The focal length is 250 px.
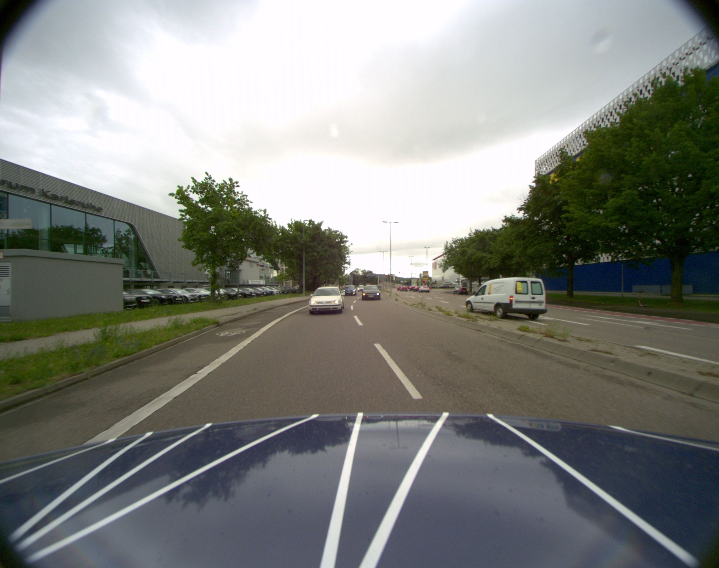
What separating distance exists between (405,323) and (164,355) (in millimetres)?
7785

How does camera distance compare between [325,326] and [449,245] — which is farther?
[449,245]

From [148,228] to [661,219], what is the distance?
1938 inches

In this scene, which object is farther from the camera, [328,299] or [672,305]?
[672,305]

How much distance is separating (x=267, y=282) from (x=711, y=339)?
67601 millimetres

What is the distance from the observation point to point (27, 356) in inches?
231

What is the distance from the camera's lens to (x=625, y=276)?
36389 mm

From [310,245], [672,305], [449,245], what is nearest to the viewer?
[672,305]

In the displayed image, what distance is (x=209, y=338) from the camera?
8285mm

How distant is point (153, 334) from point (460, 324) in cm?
972

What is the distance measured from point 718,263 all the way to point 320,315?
4199 centimetres

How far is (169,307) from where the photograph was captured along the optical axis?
15.0 m

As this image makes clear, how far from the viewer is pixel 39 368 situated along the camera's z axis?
4595 mm

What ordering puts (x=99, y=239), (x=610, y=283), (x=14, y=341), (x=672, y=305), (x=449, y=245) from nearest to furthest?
(x=14, y=341) → (x=672, y=305) → (x=610, y=283) → (x=99, y=239) → (x=449, y=245)

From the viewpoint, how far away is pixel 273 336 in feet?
27.8

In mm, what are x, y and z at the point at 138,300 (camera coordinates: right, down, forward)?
(-12744, 759, 14430)

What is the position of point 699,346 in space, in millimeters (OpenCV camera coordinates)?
(9041, 1581, 6731)

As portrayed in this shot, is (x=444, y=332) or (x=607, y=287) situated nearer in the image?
(x=444, y=332)

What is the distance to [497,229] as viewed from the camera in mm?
47695

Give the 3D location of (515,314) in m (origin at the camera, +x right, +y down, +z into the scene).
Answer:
(5.94, 1.06, 9.71)

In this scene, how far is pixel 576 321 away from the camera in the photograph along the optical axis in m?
11.7

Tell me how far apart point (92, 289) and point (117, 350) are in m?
8.78

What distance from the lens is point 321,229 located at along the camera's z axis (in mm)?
34913
